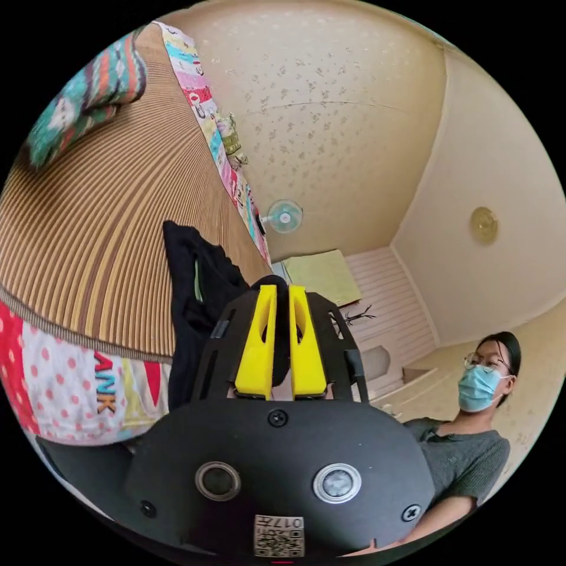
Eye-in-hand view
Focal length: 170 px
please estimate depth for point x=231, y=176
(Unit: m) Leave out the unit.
0.90
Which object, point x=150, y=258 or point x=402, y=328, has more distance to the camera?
point x=402, y=328
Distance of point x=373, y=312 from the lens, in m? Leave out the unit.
2.29
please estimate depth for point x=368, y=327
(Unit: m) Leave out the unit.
2.21
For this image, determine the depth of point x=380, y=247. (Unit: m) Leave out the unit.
2.69
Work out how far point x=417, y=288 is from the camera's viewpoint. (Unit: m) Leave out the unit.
2.32
